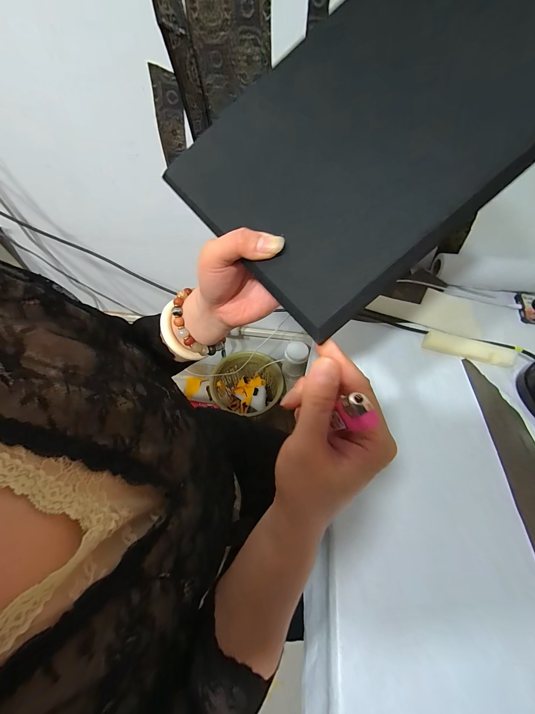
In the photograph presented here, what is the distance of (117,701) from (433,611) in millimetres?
319

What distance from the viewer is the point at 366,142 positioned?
0.32m

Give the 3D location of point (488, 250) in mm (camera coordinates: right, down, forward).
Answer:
(452, -217, 553)

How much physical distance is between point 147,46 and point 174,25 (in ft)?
0.51

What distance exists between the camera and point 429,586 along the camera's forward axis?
31.3 cm

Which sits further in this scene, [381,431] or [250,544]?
[250,544]

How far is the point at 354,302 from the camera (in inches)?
6.59

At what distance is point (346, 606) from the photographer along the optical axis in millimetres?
319

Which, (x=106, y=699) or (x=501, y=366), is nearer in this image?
(x=106, y=699)

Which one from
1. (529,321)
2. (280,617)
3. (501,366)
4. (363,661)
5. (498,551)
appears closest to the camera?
(280,617)

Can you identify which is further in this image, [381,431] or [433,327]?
[433,327]

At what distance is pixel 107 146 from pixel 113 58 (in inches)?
6.26

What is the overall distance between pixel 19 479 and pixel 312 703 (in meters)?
0.43

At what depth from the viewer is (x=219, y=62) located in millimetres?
393

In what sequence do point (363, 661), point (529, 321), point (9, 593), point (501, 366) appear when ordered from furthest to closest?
point (529, 321)
point (501, 366)
point (363, 661)
point (9, 593)

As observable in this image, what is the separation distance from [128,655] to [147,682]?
0.127 feet

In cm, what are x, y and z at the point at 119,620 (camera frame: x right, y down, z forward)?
(-9.8, 17.5, 17.9)

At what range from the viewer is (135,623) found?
7.31 inches

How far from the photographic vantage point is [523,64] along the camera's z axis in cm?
24.6

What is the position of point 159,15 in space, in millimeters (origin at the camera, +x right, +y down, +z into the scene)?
(-144, -452, 359)

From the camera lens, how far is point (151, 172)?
25.79 inches

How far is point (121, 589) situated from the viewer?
0.615 ft

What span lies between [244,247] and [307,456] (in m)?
0.15
